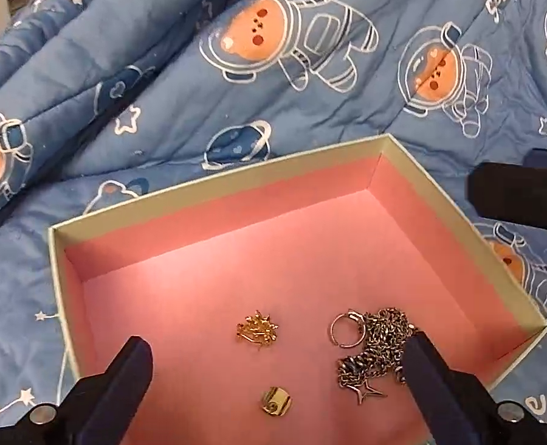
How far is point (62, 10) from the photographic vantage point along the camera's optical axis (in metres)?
0.226

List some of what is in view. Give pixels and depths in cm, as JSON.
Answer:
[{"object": "blue space-print quilt", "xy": [280, 40], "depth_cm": 21.7}, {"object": "star", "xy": [363, 394], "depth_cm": 16.6}]

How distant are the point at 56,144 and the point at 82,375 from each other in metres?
0.147

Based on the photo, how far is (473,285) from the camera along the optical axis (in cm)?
18.9

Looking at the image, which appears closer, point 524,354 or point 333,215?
point 524,354

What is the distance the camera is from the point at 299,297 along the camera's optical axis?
19.8 centimetres

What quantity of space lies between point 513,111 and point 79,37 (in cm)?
36.4

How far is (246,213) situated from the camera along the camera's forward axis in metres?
0.213

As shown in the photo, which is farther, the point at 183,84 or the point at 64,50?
the point at 183,84

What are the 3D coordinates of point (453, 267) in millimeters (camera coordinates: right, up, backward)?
(106, -26, -200)

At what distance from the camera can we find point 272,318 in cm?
18.8

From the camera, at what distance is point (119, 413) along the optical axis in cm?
8.1

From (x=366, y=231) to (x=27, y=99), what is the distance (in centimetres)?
22.5

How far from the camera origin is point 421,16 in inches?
9.18

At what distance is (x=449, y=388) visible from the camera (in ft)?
0.251

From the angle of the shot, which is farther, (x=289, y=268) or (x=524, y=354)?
(x=289, y=268)

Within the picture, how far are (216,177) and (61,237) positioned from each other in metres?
0.081

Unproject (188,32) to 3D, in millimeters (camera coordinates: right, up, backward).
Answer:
(-64, 142, -248)
